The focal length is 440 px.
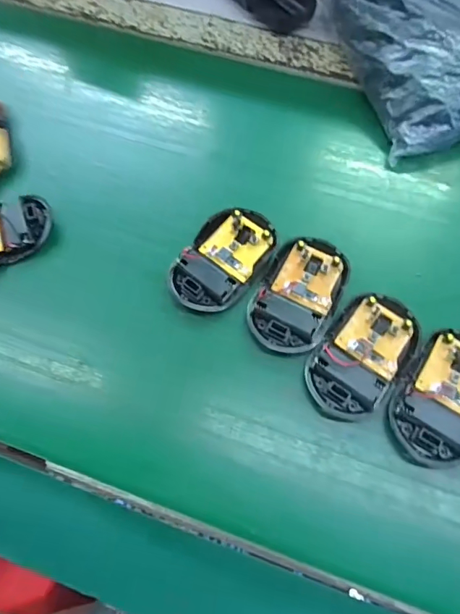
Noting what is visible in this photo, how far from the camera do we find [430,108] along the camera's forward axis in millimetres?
361

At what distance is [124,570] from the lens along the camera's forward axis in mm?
319

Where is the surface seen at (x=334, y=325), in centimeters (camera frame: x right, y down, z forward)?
(7.6, 1.3, 32.1)

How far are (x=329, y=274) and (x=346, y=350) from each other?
0.207 feet

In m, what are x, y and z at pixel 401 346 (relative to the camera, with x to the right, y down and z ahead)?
(0.122, 0.028, 0.311)

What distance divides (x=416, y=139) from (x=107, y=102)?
0.946 ft

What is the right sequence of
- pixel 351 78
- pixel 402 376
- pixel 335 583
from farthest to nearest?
pixel 351 78 → pixel 402 376 → pixel 335 583

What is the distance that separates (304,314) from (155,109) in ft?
0.823

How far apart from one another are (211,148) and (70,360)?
224 millimetres

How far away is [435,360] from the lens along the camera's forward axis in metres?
0.309

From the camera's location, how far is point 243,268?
0.340 metres

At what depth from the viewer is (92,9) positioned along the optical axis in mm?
470

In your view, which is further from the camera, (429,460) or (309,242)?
(309,242)

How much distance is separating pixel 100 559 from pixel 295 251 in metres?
0.264

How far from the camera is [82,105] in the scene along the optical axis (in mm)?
424

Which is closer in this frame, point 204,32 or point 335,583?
point 335,583

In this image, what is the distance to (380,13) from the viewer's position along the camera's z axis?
1.237ft

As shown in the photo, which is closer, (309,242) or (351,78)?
(309,242)

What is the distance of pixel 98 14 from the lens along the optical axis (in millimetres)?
467

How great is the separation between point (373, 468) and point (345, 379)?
5.9 cm

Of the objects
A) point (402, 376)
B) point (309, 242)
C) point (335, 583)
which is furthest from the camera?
point (309, 242)

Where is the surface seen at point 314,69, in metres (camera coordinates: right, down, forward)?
(0.084, -0.237, 0.430)

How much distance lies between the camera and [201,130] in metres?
0.405
